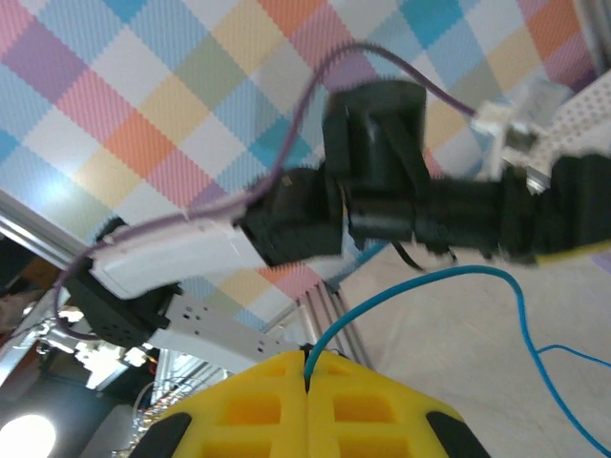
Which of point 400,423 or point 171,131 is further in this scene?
point 171,131

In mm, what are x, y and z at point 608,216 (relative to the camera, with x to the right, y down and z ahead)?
(170, -8, 206)

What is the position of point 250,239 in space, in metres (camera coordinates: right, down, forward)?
(-0.041, 0.008, 0.308)

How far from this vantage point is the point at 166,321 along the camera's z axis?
1.385ft

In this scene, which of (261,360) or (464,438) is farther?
(261,360)

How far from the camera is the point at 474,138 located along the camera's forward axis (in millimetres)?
762

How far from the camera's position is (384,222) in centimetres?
28.2

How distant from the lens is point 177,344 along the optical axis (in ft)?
1.444

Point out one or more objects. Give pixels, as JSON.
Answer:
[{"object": "blue cable", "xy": [431, 277]}]

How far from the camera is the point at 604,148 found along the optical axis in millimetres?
580

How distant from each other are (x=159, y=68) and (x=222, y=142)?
0.153m

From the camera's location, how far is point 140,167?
66.2cm

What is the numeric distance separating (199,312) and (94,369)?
3.445 ft

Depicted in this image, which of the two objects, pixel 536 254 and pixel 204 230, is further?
pixel 204 230

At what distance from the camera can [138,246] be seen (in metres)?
0.350

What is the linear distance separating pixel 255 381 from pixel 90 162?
685 mm

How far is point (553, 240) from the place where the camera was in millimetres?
223

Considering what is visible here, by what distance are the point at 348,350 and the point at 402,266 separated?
188 mm
